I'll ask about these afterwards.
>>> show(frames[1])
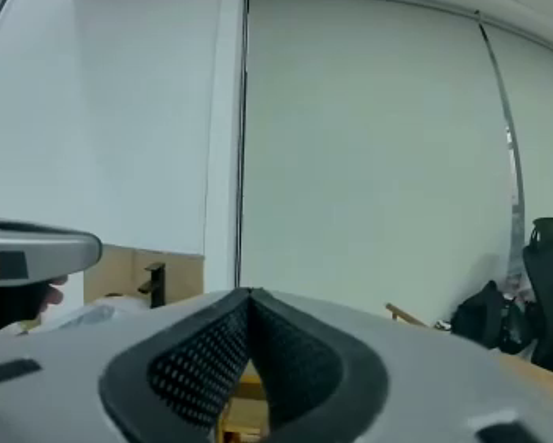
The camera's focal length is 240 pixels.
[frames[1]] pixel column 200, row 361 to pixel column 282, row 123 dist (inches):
46.0
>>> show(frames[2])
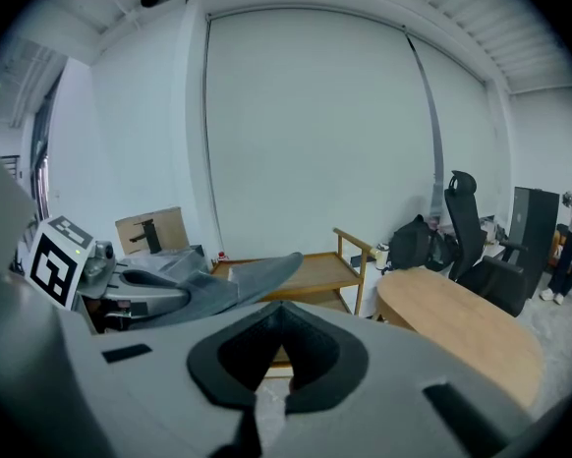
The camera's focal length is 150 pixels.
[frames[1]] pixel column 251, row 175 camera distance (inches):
43.7
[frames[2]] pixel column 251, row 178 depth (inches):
31.9
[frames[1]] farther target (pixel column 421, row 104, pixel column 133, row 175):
pixel column 421, row 104
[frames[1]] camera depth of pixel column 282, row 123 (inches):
43.7
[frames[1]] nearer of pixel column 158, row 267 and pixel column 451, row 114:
pixel column 158, row 267
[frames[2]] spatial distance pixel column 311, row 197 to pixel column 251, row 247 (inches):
18.9
